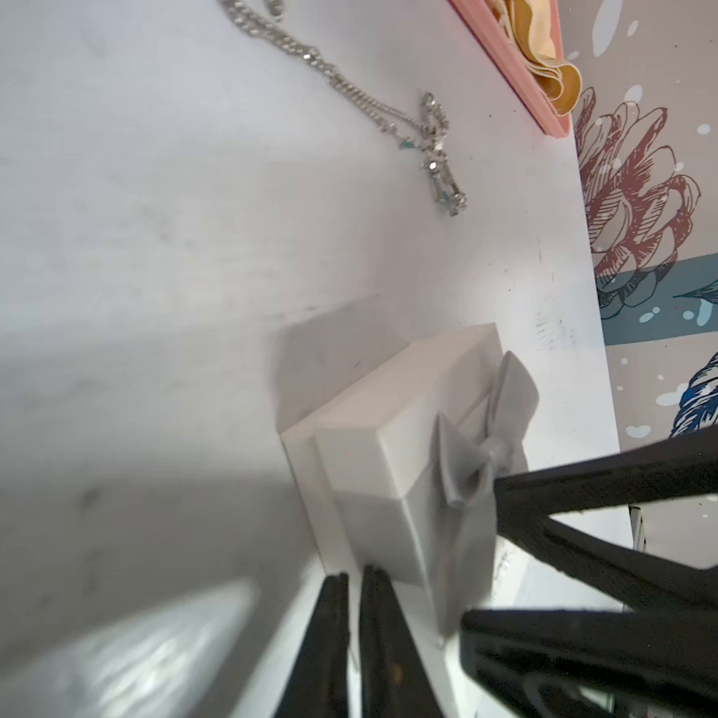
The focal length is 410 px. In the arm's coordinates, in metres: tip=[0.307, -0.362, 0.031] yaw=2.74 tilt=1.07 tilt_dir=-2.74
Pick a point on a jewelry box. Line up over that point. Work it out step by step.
Jewelry box: at (366, 468)
Going straight down, the gripper lands at: (354, 590)
Error right in the image ~ -0.010 m (measured parallel to the ground, though from here the point appears right of the landing spot)
Error up in the image ~ 0.026 m
Image right, in the arm's axes = (cos(yaw), sin(yaw)) = (cos(2.74), sin(2.74)) = (-0.920, 0.391)
Image up, in the arm's axes = (-sin(yaw), cos(yaw)) = (-0.391, -0.920)
Move = error right * image right + error up * image up = -0.010 * (-0.920, 0.391) + 0.026 * (-0.391, -0.920) = (-0.001, -0.028) m
New position = tip + move = (0.307, -0.362) + (-0.001, -0.028) = (0.306, -0.390) m
Distance to move = sqrt((-0.001)**2 + (-0.028)**2) = 0.028 m
Lined up to begin with (within 0.02 m)? 0.028 >= 0.02, so no
